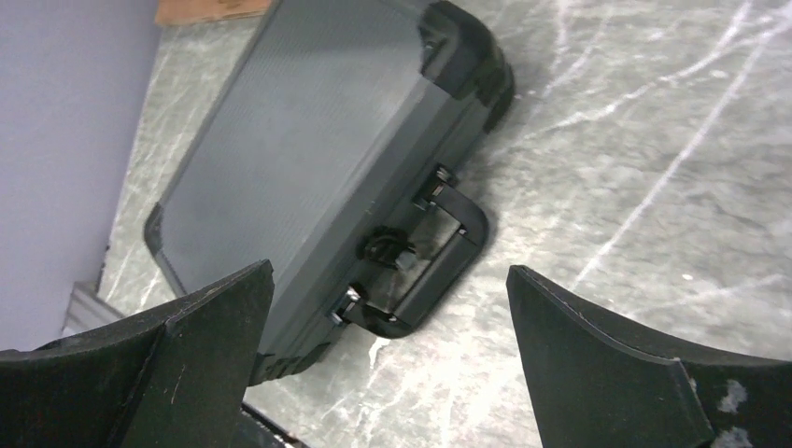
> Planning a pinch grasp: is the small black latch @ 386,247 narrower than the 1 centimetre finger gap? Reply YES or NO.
NO.
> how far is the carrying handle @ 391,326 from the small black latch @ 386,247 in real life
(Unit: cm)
7.0 centimetres.
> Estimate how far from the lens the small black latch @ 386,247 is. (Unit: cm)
31.5 centimetres.
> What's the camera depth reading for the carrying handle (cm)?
33.7 centimetres.
